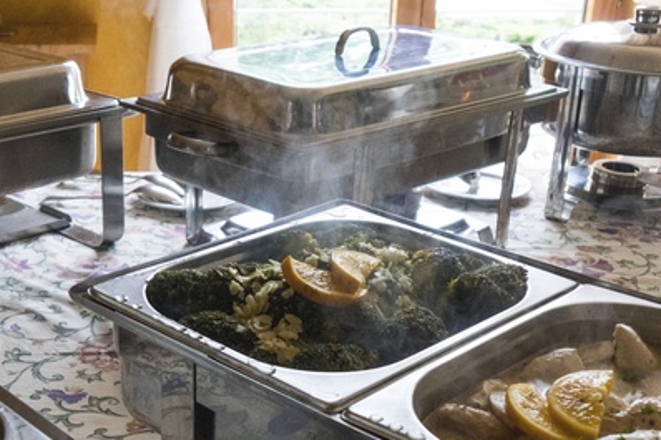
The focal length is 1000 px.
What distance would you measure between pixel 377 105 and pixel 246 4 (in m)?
2.29

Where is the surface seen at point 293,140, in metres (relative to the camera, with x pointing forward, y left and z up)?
(1.66, 0.06, 0.13)

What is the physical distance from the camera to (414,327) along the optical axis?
1.06m

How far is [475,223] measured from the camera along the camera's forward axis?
216 centimetres

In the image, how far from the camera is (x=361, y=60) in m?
1.92

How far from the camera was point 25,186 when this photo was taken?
185 cm

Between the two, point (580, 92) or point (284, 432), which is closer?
point (284, 432)

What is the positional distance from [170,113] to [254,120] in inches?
7.8

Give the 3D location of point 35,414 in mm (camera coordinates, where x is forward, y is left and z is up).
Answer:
(864, 264, -173)

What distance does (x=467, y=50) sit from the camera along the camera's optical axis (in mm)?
2051

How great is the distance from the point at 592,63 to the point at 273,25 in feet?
7.05

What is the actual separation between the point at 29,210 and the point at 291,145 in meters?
0.79

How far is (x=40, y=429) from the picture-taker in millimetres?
838

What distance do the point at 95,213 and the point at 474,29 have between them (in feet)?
8.44

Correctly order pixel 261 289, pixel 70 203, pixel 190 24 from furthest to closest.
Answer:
pixel 190 24 > pixel 70 203 > pixel 261 289

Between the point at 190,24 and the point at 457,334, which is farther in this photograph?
the point at 190,24

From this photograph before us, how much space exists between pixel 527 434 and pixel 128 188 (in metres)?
1.55

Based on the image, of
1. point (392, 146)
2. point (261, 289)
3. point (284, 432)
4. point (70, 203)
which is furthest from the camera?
point (70, 203)

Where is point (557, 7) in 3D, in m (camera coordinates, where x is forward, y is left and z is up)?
(4.49, -0.93, 0.87)

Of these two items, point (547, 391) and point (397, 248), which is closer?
point (547, 391)

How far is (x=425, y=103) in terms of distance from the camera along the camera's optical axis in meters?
1.89

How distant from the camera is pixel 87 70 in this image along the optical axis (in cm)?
350

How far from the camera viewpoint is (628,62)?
2.05 m
